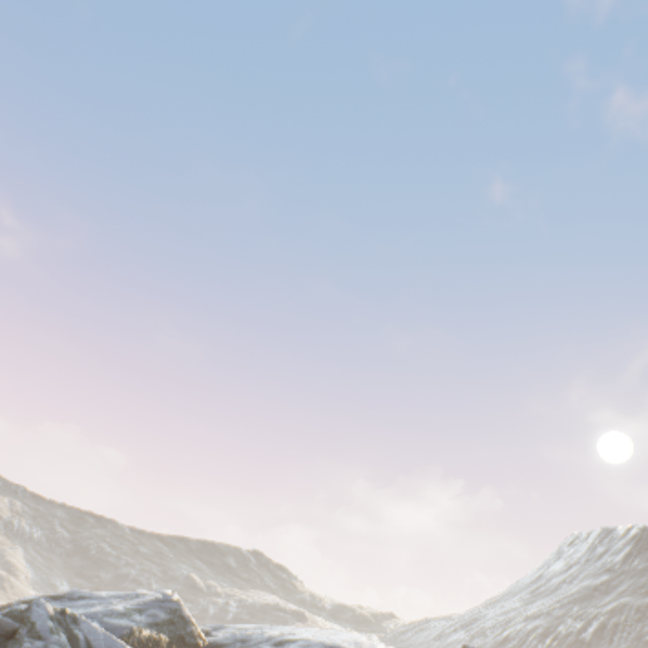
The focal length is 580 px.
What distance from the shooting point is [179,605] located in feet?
94.7

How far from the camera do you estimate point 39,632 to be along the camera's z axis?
67.8ft

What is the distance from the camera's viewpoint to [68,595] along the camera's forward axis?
97.4 feet

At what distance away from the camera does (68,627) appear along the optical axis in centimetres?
2166

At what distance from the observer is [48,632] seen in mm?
20815
